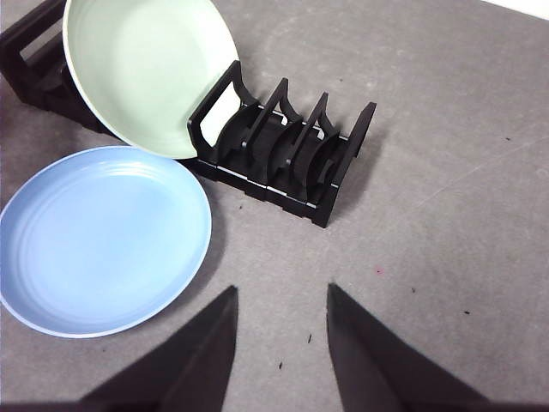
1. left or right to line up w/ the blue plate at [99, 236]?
Left.
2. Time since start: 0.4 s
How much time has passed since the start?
0.4 s have passed since the start.
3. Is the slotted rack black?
Yes, the slotted rack is black.
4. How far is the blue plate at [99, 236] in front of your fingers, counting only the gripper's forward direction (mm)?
Roughly 244 mm.
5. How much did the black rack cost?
Can't tell from the photo.
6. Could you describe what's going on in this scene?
A pale blue plate lies on a speckled grey-brown surface, next to a black slotted rack with a pale greenish plate leaning in it. Two dark, blurry gripper fingers reach in from the bottom edge. The right side of the surface is mostly empty.
